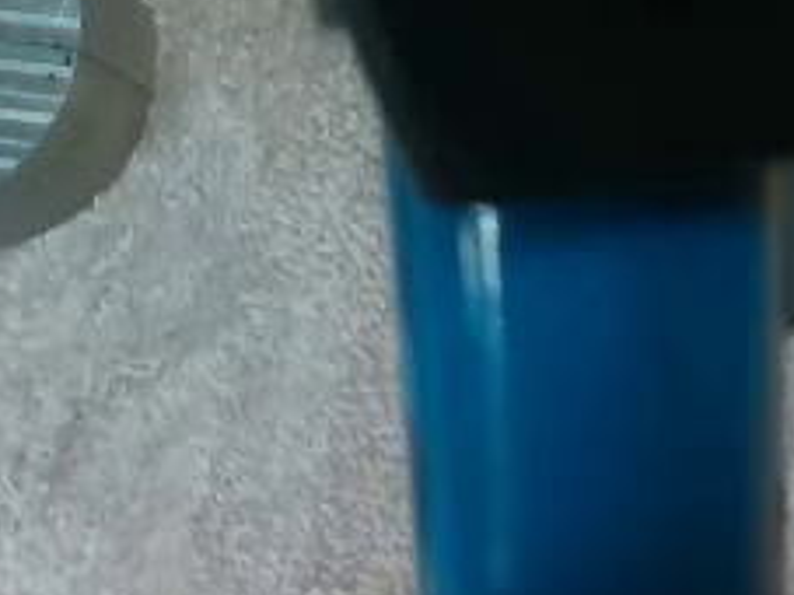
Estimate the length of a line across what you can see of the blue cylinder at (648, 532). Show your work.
Actual size ≈ 1.5 cm
Edge pixels: (419, 548), (779, 524)
Size in the image = sqrt((779 - 419)^2 + (548 - 524)^2) = 361 px
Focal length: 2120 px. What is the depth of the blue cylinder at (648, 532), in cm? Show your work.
Distance from the camera = focal length * actual size / size in the image = 2120 * 1.5 / 361 = 8.8 cm
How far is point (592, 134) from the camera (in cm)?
8.2
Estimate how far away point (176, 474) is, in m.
0.278
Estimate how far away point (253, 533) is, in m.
0.276
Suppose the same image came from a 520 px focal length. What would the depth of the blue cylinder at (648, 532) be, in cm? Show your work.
Distance from the camera = focal length * actual size / size in the image = 520 * 1.5 / 361 = 2.2 cm
